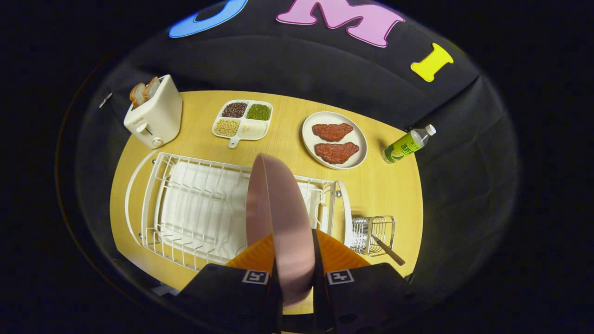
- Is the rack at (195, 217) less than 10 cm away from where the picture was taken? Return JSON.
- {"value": false}
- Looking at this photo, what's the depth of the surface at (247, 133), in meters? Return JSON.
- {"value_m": 0.358}
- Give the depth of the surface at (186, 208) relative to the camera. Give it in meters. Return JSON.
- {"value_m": 0.256}
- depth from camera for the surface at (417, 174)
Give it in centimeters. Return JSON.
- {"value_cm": 47.2}
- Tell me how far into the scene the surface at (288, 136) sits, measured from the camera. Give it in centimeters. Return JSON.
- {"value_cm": 39.5}
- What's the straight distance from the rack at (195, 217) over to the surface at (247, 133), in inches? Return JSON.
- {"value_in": 10.3}
